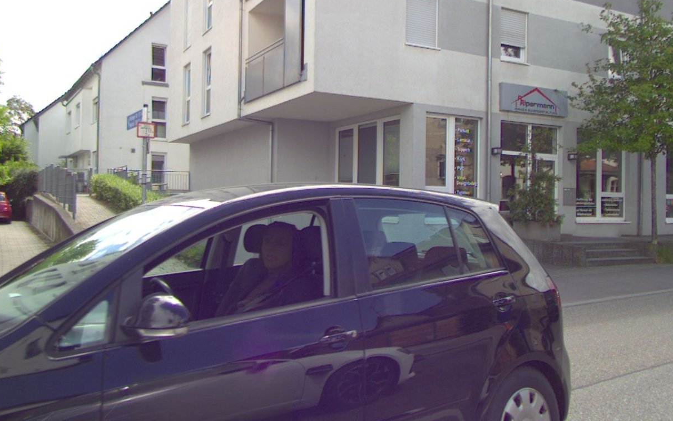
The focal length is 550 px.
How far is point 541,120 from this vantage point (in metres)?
15.9

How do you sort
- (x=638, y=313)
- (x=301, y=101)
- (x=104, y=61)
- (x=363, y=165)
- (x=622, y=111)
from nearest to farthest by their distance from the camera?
(x=638, y=313) < (x=301, y=101) < (x=622, y=111) < (x=363, y=165) < (x=104, y=61)

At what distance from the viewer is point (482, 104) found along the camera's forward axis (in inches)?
581

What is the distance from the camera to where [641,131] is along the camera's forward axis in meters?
14.6

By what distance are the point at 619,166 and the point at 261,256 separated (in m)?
17.1

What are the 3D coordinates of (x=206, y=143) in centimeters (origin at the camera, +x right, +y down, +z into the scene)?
(-520, -255, 2126)

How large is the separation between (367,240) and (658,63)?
14.2 meters

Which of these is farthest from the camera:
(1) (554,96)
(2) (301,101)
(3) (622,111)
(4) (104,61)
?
(4) (104,61)

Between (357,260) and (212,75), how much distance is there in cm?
1594

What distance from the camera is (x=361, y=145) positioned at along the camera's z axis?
17546 mm

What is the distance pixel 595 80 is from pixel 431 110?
4.84 meters

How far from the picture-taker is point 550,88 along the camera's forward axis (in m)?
15.9

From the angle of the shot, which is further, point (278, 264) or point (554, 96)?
point (554, 96)

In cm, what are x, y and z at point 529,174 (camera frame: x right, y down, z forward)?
(464, -86, 1399)

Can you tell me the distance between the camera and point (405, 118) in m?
13.7

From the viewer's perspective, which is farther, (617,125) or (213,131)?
(213,131)

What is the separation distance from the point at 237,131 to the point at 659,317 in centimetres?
1368

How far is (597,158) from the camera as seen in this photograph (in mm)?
17492

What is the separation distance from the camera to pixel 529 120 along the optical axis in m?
15.8

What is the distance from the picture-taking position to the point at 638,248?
574 inches

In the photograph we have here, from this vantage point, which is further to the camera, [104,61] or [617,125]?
[104,61]

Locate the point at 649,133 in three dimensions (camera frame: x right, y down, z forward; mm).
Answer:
(7965, -1908, 15050)

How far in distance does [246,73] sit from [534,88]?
7.89 meters
